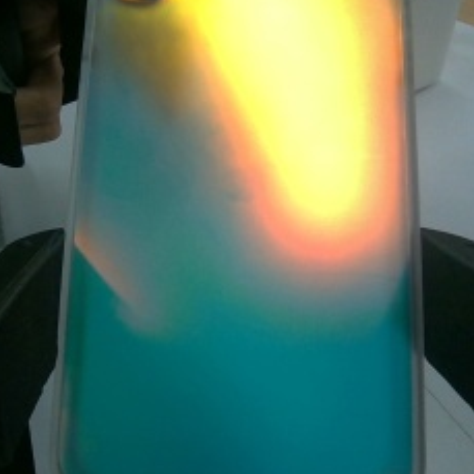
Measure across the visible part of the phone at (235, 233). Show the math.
Real size ≈ 6.4 cm
Opposite edges: (67, 233), (417, 233)
Size in pixels = 417 − 67 = 350 px
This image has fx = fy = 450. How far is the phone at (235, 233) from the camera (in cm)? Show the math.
Distance from the camera = focal length × real size / size in pixels = 450 × 6.4 / 350 = 8.2 cm
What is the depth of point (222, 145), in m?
0.087
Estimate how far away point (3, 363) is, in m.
0.065
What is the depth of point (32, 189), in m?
0.427
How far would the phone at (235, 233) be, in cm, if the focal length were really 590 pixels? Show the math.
Distance from the camera = focal length × real size / size in pixels = 590 × 6.4 / 350 = 10.8 cm
